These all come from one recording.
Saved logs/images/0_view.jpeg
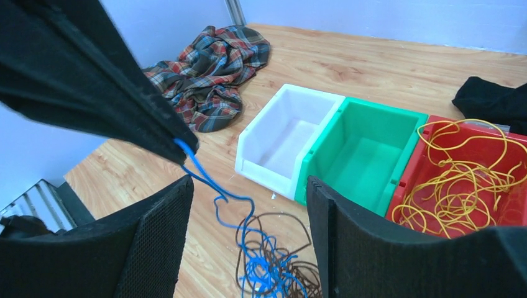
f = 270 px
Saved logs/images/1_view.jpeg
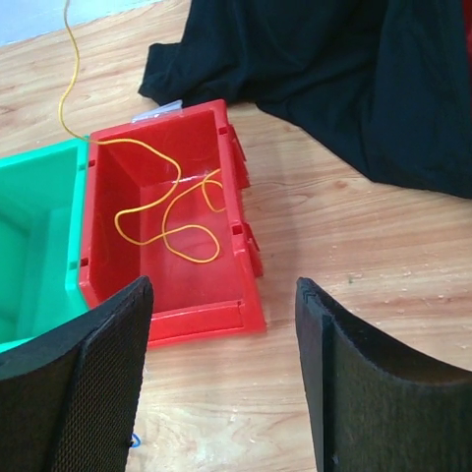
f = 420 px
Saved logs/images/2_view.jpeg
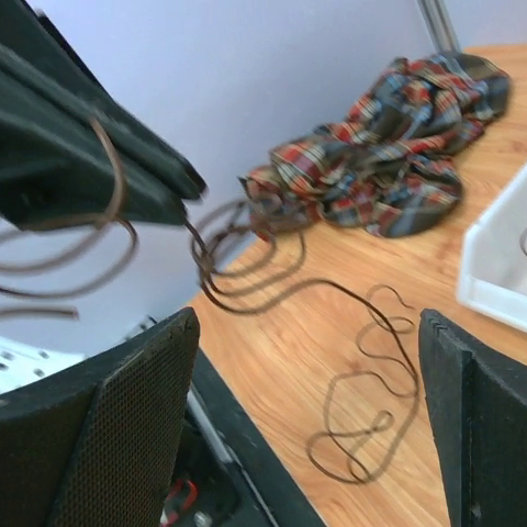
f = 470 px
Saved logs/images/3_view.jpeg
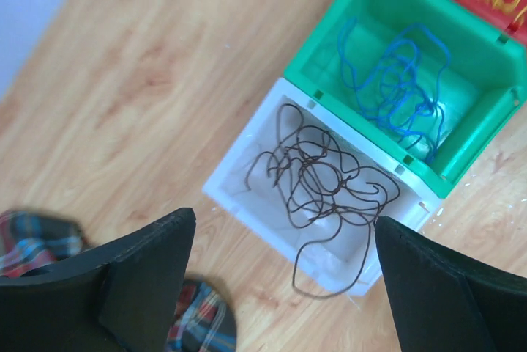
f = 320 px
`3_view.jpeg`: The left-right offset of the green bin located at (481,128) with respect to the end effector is 169 millimetres to the right.
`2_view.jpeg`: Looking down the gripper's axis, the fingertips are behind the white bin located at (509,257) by 218 millimetres.
